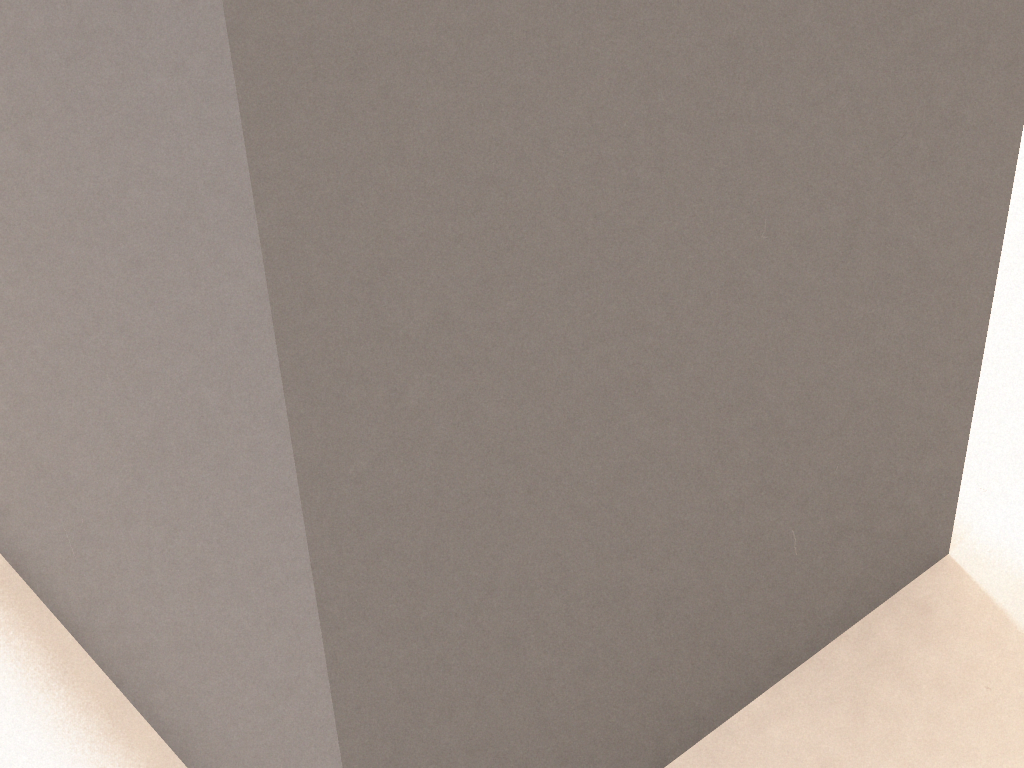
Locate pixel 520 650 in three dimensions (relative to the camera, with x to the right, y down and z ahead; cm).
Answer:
(0.2, 5.3, 29.5)

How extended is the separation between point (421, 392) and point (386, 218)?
34 mm

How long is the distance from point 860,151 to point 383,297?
120 mm

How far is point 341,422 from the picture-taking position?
235 mm

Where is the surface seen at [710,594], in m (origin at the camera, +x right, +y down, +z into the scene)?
(0.045, 0.048, 0.336)

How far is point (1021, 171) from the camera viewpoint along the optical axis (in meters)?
0.602

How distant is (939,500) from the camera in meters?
0.396

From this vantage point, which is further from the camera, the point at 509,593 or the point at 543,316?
the point at 509,593

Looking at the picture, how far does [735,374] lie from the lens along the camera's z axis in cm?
30.4

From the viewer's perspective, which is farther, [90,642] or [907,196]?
[90,642]

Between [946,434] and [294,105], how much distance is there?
0.235 m

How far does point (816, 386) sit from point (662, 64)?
10.5 centimetres

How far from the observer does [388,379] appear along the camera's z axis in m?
0.238

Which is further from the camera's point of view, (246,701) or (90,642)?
(90,642)

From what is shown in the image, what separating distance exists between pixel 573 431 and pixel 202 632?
0.304 feet

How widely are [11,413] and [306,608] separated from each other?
5.38 inches

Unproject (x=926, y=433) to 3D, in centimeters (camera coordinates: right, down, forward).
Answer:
(10.5, 1.3, 37.4)

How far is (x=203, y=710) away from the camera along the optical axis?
1.083 feet

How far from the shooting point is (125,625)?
0.353 meters

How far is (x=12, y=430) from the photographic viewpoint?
0.361 metres

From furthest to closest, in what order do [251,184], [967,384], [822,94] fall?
[967,384] > [822,94] > [251,184]

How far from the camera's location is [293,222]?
0.693 feet

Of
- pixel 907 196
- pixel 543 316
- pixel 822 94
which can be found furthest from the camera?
pixel 907 196
